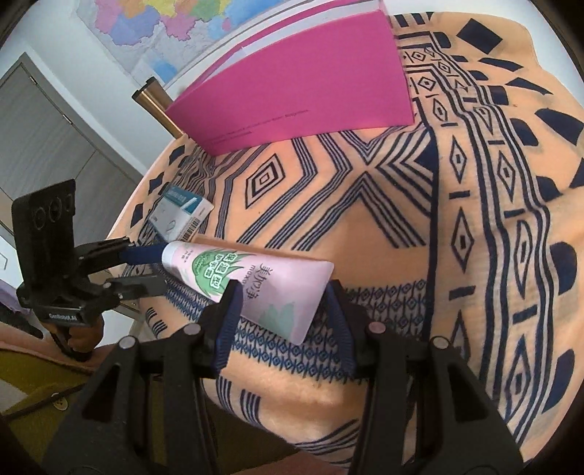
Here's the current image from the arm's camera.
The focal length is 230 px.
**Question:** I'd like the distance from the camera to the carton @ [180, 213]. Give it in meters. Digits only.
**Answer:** 0.235

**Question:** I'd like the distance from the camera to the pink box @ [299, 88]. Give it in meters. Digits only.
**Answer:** 0.170

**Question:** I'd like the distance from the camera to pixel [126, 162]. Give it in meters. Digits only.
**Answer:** 1.191

